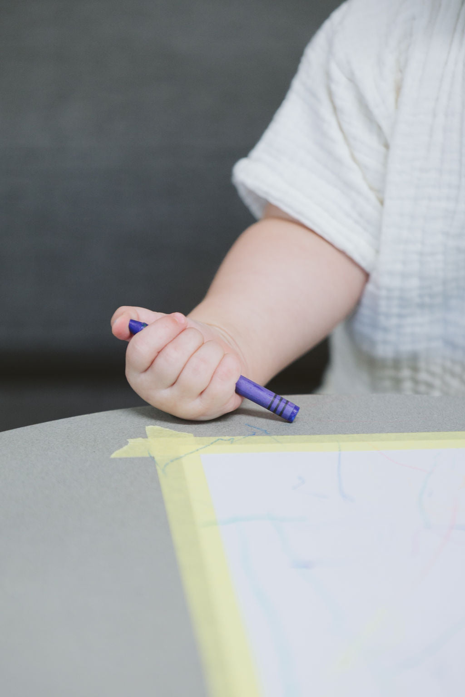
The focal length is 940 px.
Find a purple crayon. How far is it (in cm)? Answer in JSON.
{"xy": [249, 389], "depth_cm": 41.1}
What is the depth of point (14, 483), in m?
0.345
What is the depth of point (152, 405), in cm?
42.0
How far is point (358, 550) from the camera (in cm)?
32.2
